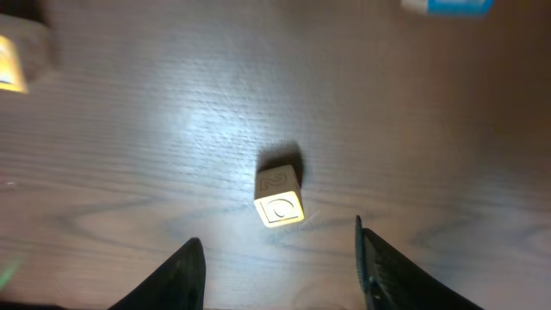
The breadth of the cube @ (278, 198) is about 33 millimeters.
